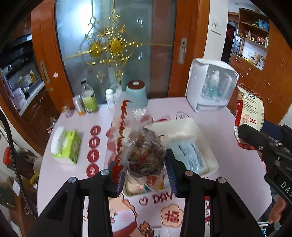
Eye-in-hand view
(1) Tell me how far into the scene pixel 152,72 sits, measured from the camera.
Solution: approx. 603 millimeters
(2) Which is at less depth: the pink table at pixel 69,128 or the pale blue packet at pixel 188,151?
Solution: the pale blue packet
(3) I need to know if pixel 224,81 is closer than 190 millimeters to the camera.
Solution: no
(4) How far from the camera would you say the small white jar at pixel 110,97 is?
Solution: approx. 559 millimeters
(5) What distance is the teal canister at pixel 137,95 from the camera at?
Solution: approx. 535 millimeters
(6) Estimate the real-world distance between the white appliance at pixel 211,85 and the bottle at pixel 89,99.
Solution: approx. 641 millimeters
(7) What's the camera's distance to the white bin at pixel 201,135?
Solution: approx. 389 millimeters
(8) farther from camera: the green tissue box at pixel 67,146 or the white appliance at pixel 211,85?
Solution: the white appliance
